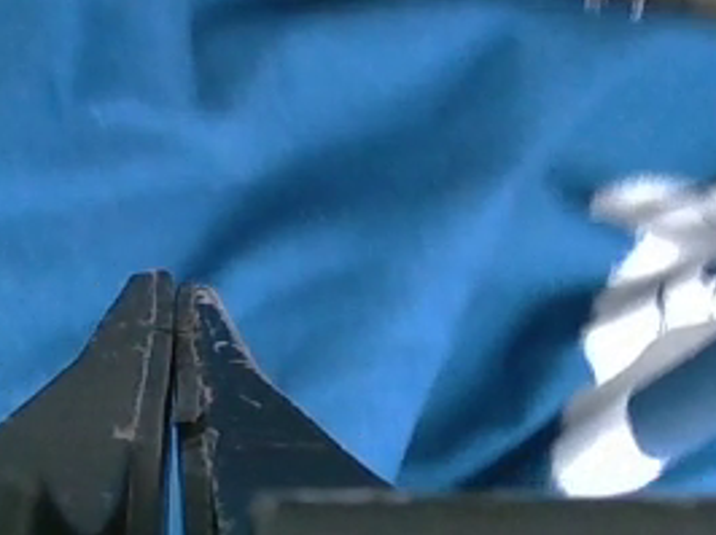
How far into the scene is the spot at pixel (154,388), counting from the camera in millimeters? 99
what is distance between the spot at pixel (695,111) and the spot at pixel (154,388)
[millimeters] 204
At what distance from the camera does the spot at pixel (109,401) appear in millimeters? 94
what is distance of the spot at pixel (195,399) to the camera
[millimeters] 97
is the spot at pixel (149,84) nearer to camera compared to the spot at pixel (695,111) yes
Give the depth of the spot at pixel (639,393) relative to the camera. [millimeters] 291
